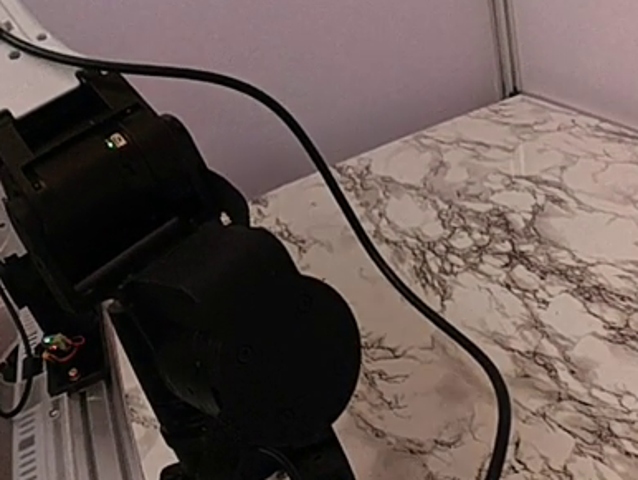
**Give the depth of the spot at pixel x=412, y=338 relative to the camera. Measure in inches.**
18.5 inches

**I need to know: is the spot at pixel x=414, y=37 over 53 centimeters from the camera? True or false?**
true

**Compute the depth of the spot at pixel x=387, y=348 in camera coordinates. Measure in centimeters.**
46.6 centimeters

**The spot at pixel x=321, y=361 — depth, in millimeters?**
186 millimeters

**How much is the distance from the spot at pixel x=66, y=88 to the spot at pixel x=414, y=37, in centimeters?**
74.0 centimeters

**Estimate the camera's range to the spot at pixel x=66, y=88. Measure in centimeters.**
22.4 centimeters

